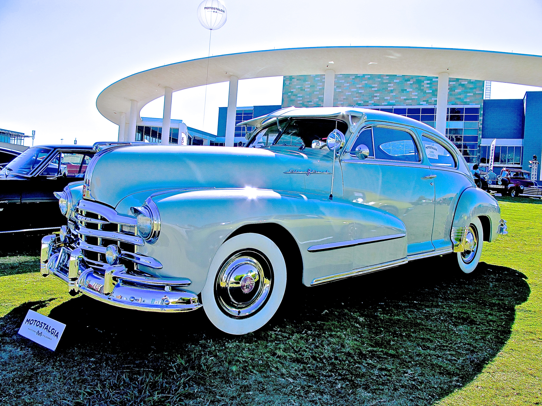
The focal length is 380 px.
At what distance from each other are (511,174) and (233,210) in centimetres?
2770

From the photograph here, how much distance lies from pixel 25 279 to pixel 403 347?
3481 millimetres

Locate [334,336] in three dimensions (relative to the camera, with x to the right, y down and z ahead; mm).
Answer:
(441, 922, 2611)

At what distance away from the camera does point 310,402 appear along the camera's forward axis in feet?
6.02

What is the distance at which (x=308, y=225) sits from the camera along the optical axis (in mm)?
2656

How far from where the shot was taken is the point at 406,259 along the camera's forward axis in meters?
3.49

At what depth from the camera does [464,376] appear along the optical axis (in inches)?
83.1

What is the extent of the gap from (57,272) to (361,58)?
17.8m

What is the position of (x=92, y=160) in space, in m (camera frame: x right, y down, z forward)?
(-1.29, -0.31, 2.72)

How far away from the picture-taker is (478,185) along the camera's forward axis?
23.3 ft

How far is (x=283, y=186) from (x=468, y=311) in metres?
1.90

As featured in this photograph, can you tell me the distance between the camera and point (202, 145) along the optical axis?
311 centimetres

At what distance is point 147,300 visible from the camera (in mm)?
2025

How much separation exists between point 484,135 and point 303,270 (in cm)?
3765

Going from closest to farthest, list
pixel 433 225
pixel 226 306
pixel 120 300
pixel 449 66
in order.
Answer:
pixel 120 300 < pixel 226 306 < pixel 433 225 < pixel 449 66

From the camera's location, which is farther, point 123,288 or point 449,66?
point 449,66

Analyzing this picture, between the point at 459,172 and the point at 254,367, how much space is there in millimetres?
3628

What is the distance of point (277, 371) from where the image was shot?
83.5 inches

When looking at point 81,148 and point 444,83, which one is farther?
point 444,83

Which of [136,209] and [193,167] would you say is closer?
[136,209]

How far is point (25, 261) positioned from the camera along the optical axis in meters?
4.37

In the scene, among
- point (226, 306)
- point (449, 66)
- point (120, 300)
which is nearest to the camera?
point (120, 300)

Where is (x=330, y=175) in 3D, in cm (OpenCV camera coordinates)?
(50, -23, 316)
